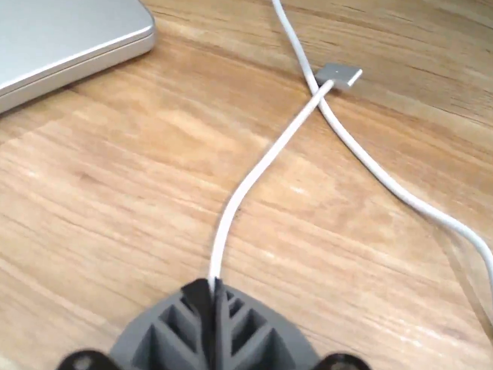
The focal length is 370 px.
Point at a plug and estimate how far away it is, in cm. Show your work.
Position in the image: (340, 75)
Edges: (315, 72), (356, 80)
Size in the image = √((356 - 315)² + (80 - 72)²) = 42 px
True size ≈ 1.9 cm
Distance from the camera = focal length × true size / size in the image = 370 × 1.9 / 42 = 16.7 cm
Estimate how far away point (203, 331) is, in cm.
9.9
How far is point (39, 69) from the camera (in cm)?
15.1
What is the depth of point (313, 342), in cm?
11.5
